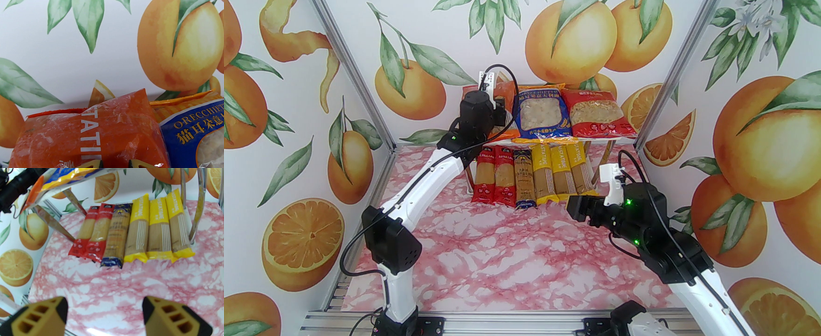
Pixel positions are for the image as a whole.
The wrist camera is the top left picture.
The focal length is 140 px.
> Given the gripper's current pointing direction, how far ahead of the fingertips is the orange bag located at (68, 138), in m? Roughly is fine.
About 0.02 metres.
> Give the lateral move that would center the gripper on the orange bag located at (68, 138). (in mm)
About 33 millimetres left, I think.
